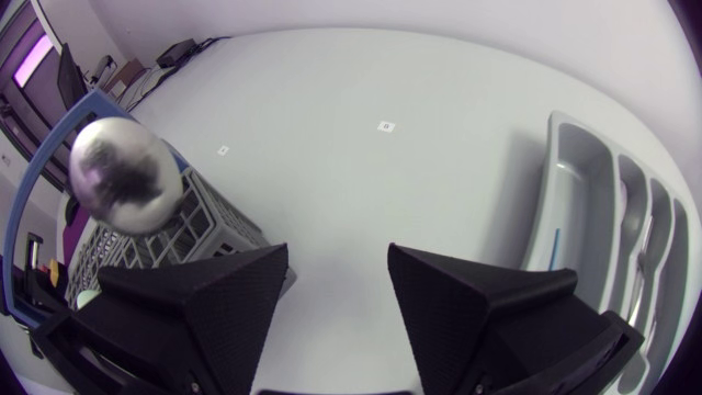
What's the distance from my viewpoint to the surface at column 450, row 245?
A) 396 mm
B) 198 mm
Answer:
B
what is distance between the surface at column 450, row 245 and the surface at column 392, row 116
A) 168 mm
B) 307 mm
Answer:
A
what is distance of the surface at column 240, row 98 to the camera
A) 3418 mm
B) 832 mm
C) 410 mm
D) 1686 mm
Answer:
C
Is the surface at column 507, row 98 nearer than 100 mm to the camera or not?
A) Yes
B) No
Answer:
B
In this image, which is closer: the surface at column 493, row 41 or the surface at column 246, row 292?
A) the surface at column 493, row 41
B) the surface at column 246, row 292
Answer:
B
